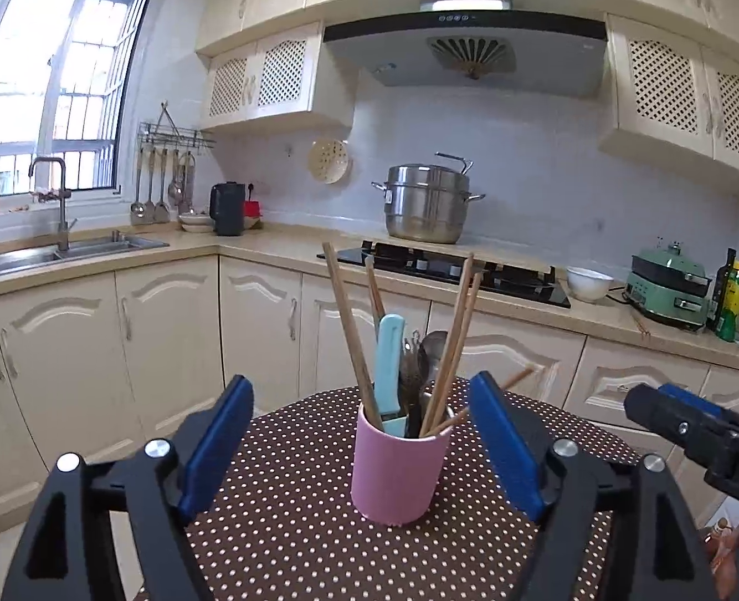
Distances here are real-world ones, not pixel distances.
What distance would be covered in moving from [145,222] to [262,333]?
0.84m

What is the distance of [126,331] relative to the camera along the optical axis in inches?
33.78

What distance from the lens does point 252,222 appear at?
163.0 centimetres

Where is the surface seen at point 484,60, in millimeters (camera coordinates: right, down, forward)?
(395, -800, 893)

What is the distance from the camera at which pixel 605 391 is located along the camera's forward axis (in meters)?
0.67

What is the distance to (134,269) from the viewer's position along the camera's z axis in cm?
85.4

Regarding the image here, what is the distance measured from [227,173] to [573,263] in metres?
1.76

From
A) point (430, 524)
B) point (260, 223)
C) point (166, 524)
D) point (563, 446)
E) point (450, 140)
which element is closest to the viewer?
point (166, 524)

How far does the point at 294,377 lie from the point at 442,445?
0.92 meters

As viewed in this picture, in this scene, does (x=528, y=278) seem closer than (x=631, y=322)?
No

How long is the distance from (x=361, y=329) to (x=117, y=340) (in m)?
0.75

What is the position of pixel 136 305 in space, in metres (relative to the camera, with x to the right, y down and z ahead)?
(-0.722, 0.022, 0.879)

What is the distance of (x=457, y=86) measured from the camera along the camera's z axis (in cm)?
115.9

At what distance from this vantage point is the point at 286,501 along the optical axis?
274 millimetres

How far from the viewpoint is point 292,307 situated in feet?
3.41

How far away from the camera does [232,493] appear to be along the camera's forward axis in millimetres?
269

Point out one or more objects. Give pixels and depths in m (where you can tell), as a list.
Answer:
- sink [63, 254]
- pink cup [400, 468]: 0.242 m
- green cooker [670, 288]
- white bowl [588, 284]: 0.790 m
- black kettle [227, 209]: 1.297 m
- light-blue-handled utensil [390, 357]: 0.294 m

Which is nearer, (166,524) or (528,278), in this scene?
(166,524)
